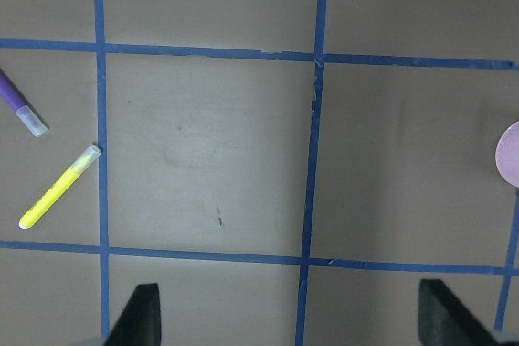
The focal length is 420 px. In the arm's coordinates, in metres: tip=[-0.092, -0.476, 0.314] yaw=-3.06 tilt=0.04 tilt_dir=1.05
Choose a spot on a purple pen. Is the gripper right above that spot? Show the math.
Purple pen: pixel (1, 86)
Going straight down, the gripper lands at: (273, 147)
Error right in the image: about -0.299 m
Error up in the image: about 0.077 m
Image right, in the arm's axes = (cos(yaw), sin(yaw)) = (cos(-3.06), sin(-3.06)) = (-0.997, -0.082)
Image up, in the arm's axes = (-sin(yaw), cos(yaw)) = (0.082, -0.997)
Move = error right * image right + error up * image up = -0.299 * (-0.997, -0.082) + 0.077 * (0.082, -0.997) = (0.304, -0.052) m
Goal = tip + move = (-0.092, -0.476) + (0.304, -0.052) = (0.212, -0.528) m
Length of the move = sqrt(0.304^2 + (-0.052)^2) = 0.308 m
Lined up (within 0.02 m)? 0.308 >= 0.02, so no
